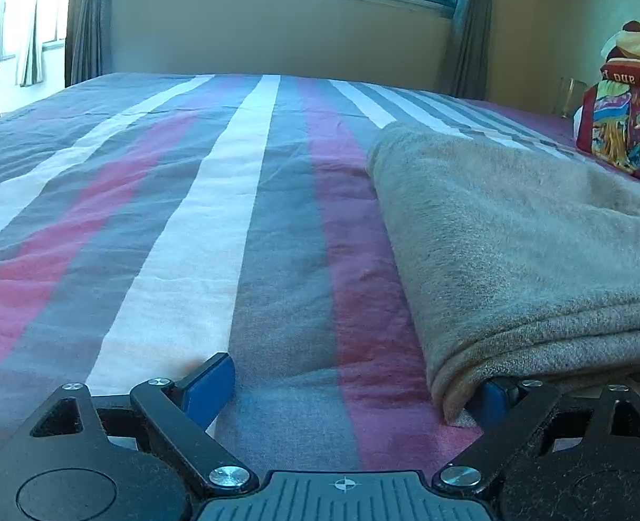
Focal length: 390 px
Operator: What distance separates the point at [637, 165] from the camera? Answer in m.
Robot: I'd estimate 0.613 meters.
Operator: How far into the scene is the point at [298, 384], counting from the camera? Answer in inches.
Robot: Approximately 5.3 inches.
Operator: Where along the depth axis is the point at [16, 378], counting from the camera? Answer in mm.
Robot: Maybe 109 millimeters.
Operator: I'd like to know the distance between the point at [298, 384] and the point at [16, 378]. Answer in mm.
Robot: Roughly 109 millimeters in a straight line.
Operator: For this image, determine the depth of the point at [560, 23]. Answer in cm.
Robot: Roughly 143.5 centimeters from the viewpoint.
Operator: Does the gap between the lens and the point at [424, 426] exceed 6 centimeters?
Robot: Yes
